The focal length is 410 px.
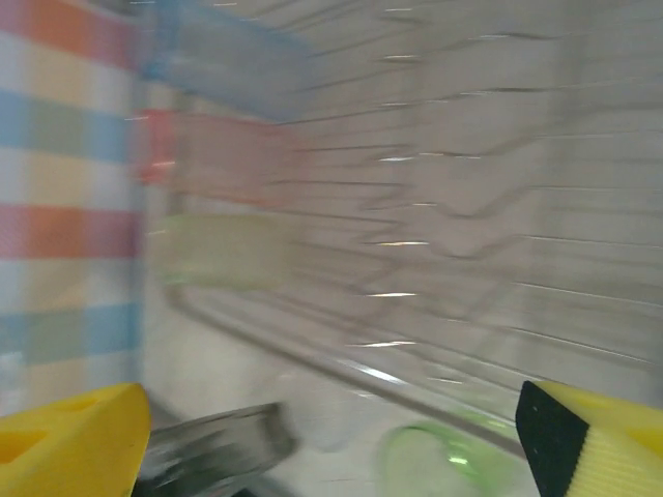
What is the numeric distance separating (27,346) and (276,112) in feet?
1.880

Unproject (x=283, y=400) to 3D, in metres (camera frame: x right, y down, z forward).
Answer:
(-0.048, 0.168, 0.454)

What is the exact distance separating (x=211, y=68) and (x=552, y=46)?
0.257 meters

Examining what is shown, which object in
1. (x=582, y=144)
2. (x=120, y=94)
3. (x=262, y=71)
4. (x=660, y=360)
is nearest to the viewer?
(x=660, y=360)

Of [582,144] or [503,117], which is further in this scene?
[503,117]

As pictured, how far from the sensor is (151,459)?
14.53 inches

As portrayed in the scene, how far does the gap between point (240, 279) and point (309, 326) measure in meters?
0.088

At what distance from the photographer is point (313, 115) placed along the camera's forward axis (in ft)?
1.383

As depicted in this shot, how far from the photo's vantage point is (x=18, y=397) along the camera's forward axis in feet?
2.114

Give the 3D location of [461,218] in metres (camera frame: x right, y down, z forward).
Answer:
(0.104, -0.024, 0.313)

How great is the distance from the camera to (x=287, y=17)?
1.476 feet

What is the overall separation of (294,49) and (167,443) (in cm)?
40.0

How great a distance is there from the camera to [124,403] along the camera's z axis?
84 millimetres

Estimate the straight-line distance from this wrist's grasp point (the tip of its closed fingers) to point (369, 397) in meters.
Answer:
0.300

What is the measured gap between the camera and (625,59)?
9.55 inches

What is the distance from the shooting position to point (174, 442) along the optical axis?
1.132ft

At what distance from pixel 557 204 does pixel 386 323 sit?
16.6cm

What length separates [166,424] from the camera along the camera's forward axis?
64.7cm

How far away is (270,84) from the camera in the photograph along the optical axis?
0.393 m

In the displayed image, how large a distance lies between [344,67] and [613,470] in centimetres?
39.3

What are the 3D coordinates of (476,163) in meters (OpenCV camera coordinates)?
(0.112, -0.065, 0.305)

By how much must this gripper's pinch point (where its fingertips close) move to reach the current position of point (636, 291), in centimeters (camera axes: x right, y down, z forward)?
(18.2, -1.0, 14.6)

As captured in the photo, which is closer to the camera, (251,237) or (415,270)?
(415,270)

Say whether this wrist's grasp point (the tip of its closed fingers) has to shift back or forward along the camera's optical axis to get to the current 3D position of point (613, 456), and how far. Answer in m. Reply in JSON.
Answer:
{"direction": "back", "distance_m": 0.030}

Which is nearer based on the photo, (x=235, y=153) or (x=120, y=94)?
(x=235, y=153)

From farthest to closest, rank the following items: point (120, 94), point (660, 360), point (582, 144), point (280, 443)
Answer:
point (120, 94)
point (280, 443)
point (582, 144)
point (660, 360)

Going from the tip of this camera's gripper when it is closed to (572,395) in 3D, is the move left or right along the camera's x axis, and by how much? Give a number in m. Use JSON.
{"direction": "right", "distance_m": 0.048}
